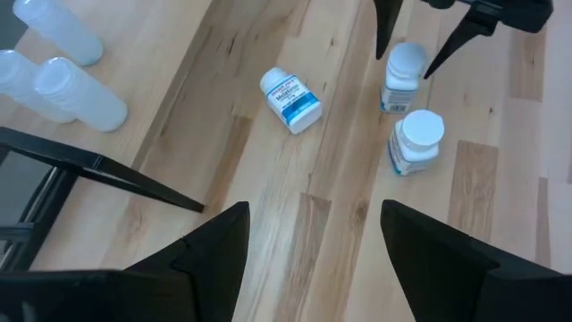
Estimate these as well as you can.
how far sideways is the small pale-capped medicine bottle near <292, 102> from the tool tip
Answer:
left: 0.006 m
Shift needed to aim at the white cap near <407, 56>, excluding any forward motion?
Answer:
right: 0.121 m, then up: 0.058 m
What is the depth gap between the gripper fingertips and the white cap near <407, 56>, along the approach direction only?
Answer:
approximately 0.244 m
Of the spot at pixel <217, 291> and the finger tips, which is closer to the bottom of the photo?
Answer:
the spot at pixel <217, 291>
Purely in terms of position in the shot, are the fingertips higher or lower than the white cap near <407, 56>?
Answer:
lower
